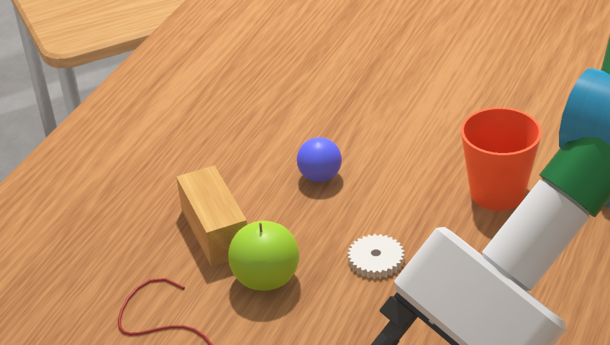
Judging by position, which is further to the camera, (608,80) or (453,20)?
(453,20)

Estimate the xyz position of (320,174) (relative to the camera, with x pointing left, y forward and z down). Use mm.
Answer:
(-17, 1254, 2)

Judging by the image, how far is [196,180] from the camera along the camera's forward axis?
4.011 feet

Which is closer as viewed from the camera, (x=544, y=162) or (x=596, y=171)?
(x=596, y=171)

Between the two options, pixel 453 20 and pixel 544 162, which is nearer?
pixel 544 162

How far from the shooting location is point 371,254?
1171 mm

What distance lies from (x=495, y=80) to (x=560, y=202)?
0.560 m

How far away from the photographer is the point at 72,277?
118.5 centimetres

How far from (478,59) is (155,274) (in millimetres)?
523

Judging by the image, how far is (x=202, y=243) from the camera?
1195mm

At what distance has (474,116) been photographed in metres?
1.221

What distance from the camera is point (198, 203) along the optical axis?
1192mm

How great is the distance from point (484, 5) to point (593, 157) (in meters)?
0.720

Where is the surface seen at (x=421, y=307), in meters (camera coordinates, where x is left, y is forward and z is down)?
(-0.090, 0.892, 0.104)

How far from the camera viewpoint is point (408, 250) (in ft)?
3.892

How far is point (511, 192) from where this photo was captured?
1.207 m

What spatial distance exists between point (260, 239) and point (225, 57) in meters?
0.437
